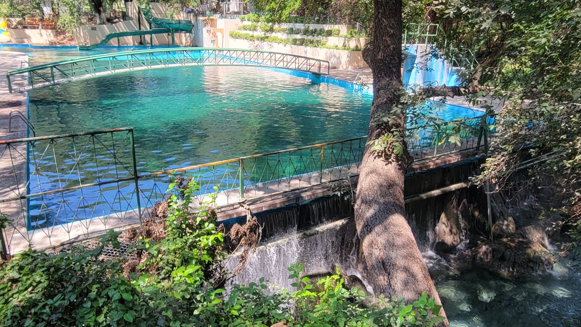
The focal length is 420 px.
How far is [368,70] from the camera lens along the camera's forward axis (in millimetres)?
26891

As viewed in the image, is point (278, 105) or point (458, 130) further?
point (278, 105)

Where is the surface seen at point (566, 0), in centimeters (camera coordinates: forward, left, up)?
(554, -367, 217)

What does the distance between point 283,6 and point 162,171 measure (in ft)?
67.7

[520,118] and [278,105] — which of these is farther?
[278,105]

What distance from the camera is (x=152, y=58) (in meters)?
31.3

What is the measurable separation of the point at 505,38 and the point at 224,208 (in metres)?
6.21

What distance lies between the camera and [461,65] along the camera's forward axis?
41.4 ft

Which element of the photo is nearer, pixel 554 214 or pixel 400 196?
pixel 400 196

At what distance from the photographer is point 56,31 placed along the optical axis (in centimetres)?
3891

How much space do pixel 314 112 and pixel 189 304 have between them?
566 inches

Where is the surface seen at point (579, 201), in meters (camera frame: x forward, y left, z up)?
(7.83, -5.43, -0.71)

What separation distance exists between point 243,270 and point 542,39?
5.86 metres

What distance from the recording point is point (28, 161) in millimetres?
10680

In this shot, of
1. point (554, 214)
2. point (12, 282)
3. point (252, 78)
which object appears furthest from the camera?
point (252, 78)

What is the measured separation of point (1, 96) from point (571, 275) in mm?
20162

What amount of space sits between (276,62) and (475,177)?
24209 mm

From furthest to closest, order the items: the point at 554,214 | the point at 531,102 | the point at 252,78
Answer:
1. the point at 252,78
2. the point at 554,214
3. the point at 531,102

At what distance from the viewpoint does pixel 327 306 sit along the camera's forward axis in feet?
14.0

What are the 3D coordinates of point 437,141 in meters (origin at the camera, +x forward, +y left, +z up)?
(10.37, -3.65, 0.55)

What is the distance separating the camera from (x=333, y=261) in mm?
9195

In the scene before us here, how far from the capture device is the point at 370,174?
293 inches

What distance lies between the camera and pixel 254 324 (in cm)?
403
